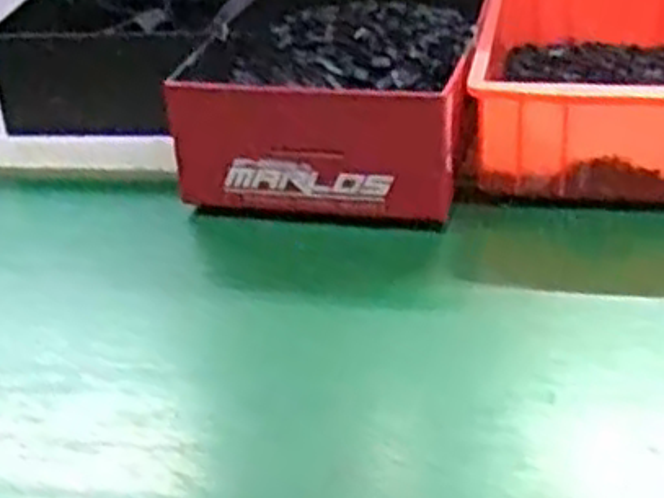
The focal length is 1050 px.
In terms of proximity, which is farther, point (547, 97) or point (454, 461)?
point (547, 97)

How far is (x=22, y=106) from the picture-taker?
0.87m

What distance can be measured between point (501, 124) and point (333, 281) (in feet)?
0.49

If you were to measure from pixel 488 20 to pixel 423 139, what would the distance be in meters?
0.15

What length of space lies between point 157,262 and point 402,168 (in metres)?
0.17

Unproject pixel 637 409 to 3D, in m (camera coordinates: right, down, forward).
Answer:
(0.156, 0.082, 0.536)

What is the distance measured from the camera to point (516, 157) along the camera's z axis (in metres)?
0.69

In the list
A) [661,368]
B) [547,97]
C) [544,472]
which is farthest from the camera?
[547,97]

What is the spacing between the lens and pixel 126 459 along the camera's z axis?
53.1cm

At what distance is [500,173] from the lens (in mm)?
695

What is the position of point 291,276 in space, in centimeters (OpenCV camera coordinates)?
(-2.6, 1.8, 66.8)

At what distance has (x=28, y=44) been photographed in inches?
33.86

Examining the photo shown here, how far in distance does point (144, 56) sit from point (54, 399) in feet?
1.39

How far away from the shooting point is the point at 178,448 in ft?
1.77

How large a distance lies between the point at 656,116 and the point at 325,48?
25.8cm

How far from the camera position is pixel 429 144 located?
2.174 ft

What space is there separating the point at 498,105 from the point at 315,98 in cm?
11.9

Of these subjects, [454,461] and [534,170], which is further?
[534,170]

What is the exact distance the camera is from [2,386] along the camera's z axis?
1.907 ft

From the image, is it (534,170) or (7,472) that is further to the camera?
(534,170)

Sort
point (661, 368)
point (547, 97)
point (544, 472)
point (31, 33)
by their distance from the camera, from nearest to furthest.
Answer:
1. point (544, 472)
2. point (661, 368)
3. point (547, 97)
4. point (31, 33)

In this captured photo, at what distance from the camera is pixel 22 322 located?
24.74 inches

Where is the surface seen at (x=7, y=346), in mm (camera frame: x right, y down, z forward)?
(-187, 56, 611)
